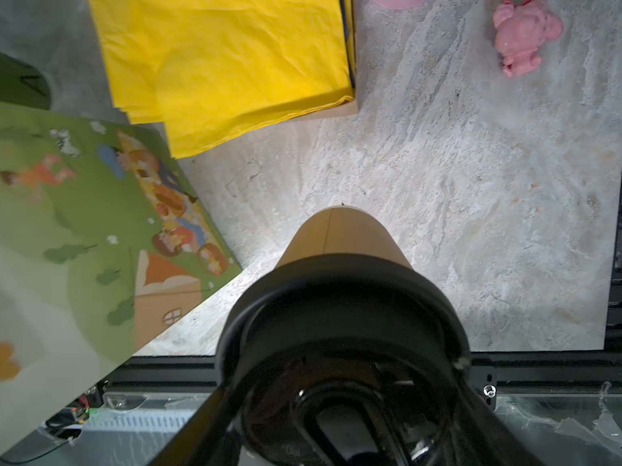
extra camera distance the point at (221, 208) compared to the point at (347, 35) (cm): 10
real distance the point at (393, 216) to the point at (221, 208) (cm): 23
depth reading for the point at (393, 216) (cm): 33
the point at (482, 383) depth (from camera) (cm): 34
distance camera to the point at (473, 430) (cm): 6
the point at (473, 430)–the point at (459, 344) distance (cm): 2
